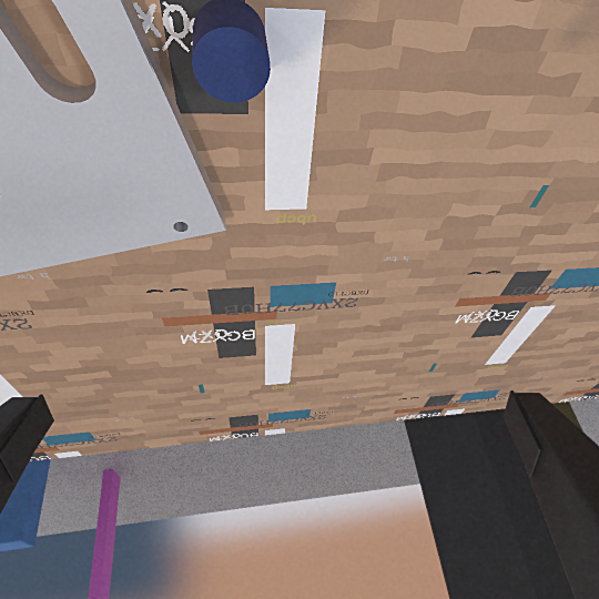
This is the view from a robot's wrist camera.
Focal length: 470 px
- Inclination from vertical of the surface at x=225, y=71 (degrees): 90 degrees
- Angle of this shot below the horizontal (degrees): 35 degrees
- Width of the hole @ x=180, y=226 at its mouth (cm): 0.8cm
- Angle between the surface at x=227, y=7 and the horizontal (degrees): 90 degrees
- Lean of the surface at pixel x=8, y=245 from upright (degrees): 90 degrees
